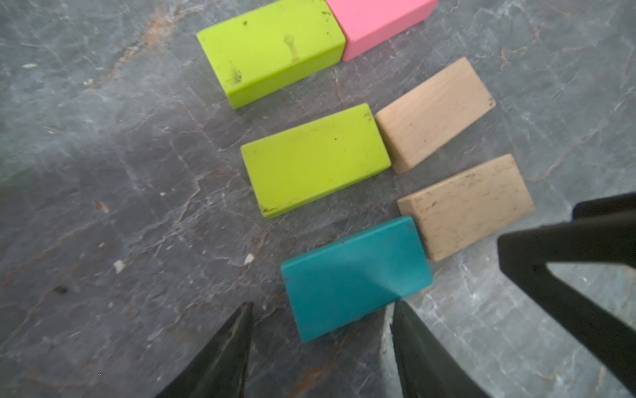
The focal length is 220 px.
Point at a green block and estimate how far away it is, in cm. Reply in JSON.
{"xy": [268, 47], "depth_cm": 9.8}
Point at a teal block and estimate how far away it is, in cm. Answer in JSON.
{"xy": [354, 275], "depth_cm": 9.3}
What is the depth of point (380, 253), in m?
0.096
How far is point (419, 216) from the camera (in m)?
0.104
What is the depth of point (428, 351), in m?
0.068
